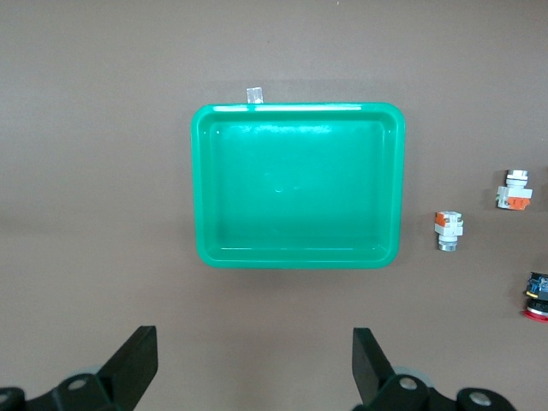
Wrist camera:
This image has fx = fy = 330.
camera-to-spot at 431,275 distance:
57.5 cm.
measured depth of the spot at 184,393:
63.2 cm.
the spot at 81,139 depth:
54.8 cm.
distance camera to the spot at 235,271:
58.3 cm.
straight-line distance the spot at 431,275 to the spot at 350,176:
22.6 cm.
